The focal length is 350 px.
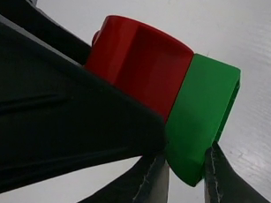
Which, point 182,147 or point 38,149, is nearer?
point 38,149

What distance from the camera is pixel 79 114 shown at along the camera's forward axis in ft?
0.356

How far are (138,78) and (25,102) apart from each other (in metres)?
0.037

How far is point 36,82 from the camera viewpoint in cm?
10.6

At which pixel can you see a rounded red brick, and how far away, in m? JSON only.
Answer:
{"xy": [138, 64], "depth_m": 0.122}

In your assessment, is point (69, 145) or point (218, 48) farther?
point (218, 48)

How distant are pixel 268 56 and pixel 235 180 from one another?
0.601 feet

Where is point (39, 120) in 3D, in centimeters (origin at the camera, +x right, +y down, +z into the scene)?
(-2.7, 0.6, 10.7)

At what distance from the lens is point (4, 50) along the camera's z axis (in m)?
0.104

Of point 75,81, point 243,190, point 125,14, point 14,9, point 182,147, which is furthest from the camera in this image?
point 125,14

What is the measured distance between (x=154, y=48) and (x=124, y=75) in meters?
0.014

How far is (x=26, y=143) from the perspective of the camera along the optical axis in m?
0.108

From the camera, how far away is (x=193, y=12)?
316mm

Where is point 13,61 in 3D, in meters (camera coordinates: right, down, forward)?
(-0.034, -0.011, 0.104)

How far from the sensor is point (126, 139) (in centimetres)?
11.2

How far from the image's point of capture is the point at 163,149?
0.395ft

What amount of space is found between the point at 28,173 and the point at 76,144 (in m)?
0.016

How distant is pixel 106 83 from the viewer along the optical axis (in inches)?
4.45

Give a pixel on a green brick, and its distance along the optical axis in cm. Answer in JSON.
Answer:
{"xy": [206, 117], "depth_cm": 12.4}
